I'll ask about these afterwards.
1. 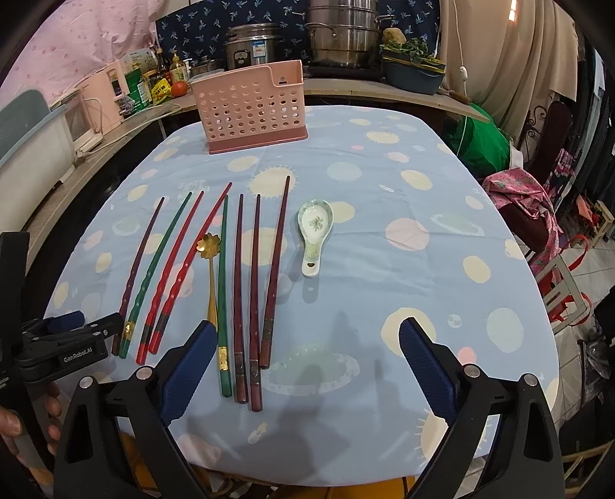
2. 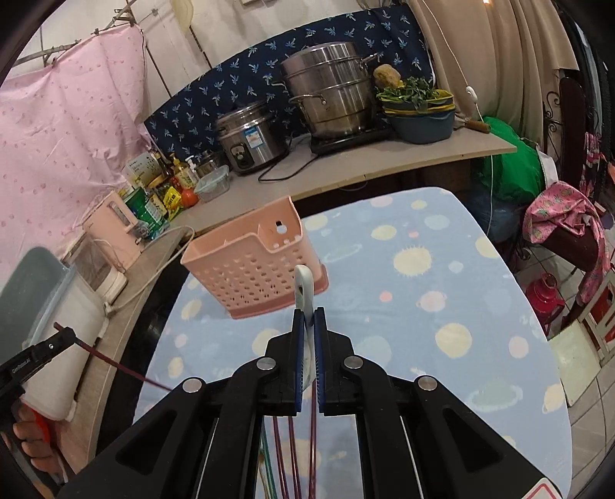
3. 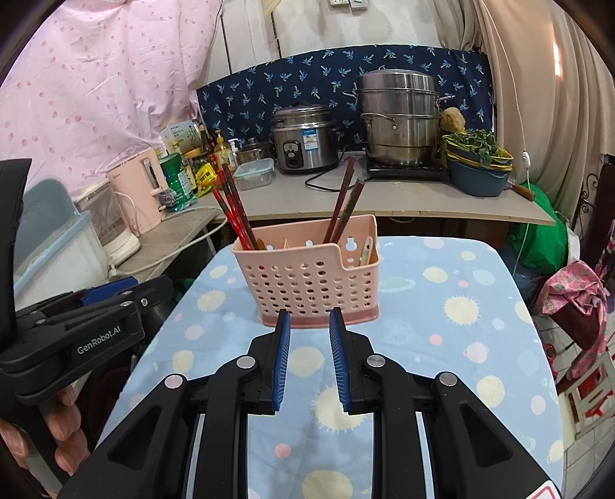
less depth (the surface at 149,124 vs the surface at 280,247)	the surface at 280,247
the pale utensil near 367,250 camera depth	0.334 m
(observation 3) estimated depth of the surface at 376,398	0.063 m
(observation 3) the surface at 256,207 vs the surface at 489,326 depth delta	0.403 m
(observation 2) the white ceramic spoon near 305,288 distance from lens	0.115 m
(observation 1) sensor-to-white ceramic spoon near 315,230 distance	0.245 m
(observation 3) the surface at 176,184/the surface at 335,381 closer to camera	the surface at 335,381
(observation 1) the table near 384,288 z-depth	0.201 m
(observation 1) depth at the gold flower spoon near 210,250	0.234 m
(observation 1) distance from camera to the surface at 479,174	0.766 m
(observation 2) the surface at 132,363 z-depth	0.596 m
